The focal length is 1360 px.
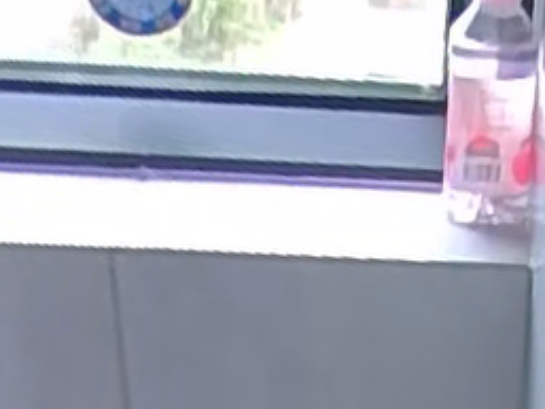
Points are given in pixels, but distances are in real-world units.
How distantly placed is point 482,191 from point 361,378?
0.143 meters

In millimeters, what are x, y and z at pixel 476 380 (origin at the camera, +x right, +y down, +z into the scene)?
(130, 112, 862)

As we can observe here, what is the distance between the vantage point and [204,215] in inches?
35.84

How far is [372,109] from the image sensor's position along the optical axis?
2.886 feet

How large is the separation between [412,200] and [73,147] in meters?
0.225

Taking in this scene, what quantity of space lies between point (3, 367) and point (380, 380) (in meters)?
0.244

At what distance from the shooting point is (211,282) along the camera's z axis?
2.818 ft

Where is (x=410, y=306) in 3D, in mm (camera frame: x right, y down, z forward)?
(86, 64, 852)

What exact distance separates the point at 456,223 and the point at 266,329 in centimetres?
14.0

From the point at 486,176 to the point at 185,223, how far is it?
202mm

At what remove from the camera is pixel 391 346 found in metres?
0.863

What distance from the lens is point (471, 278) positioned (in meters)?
0.832

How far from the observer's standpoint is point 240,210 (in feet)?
2.975

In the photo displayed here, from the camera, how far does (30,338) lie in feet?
2.940

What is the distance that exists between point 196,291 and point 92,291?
0.213 feet

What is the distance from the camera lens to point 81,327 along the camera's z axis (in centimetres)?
88.8

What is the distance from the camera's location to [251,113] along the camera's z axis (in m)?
0.912

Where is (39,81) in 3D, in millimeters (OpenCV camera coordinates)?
(-153, -81, 946)
